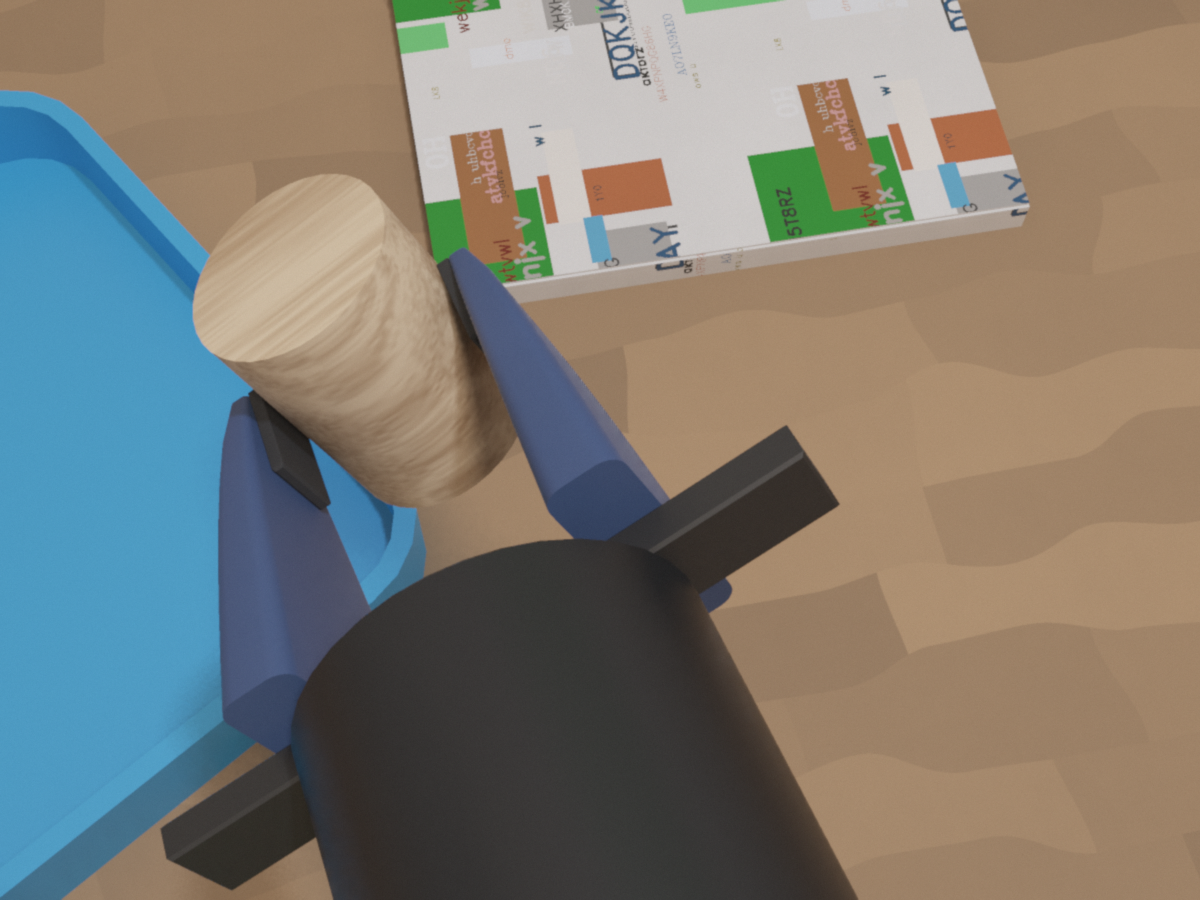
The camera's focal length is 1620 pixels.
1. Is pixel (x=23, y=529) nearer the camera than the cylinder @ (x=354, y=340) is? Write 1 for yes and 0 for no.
0
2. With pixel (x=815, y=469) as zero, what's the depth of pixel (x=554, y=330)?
Pixel (x=554, y=330) is farther by 352 mm.
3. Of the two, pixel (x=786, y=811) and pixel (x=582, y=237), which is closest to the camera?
Pretty sure it's pixel (x=786, y=811).
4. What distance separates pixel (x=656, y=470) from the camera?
540 mm from the camera.
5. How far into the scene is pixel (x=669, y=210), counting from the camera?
570 mm from the camera.
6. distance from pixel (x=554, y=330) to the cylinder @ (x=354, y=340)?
roughly 324 mm
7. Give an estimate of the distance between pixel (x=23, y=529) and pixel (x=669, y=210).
Around 242 mm, point to point.
